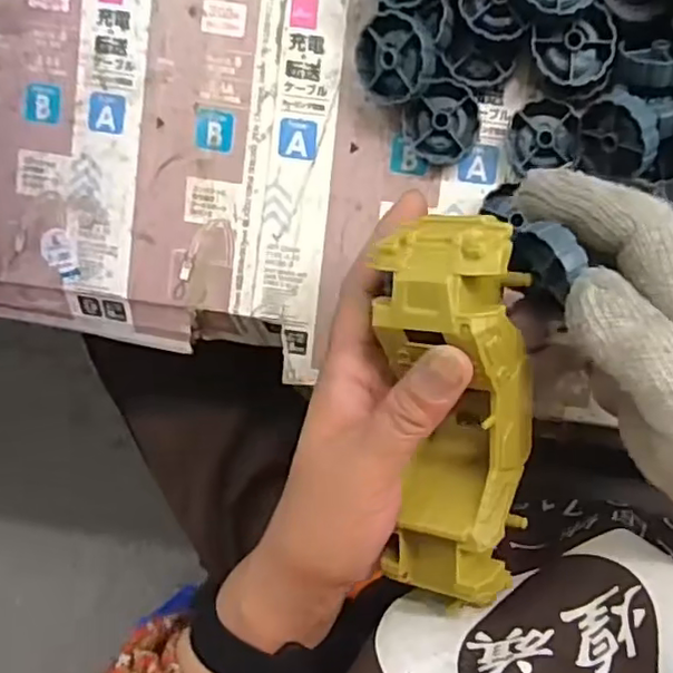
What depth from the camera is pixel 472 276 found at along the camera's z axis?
9.73 inches

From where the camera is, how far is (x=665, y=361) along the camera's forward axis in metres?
0.221

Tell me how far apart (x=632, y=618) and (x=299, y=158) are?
27.9 centimetres

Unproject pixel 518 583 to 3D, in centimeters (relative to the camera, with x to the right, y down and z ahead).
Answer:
(9.1, 12.3, 30.8)

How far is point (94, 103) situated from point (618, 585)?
363 millimetres

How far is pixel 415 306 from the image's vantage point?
0.829ft

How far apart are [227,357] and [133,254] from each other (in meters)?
0.114

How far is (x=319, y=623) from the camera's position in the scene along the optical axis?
29.6cm

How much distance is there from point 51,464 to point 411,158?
117.2 cm

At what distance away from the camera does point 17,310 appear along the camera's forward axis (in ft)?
1.431

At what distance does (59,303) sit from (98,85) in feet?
0.399

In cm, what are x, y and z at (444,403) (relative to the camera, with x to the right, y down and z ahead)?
(4.3, 2.7, 25.1)

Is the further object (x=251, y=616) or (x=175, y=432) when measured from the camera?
(x=175, y=432)

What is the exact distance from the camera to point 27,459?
4.385 ft

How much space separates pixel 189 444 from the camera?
0.501 metres

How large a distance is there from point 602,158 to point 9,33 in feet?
1.052

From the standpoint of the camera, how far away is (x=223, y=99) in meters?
0.379

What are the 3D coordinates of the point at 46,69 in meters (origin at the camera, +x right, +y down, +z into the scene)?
(-0.148, -0.139, 0.406)

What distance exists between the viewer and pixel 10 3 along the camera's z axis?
408 millimetres
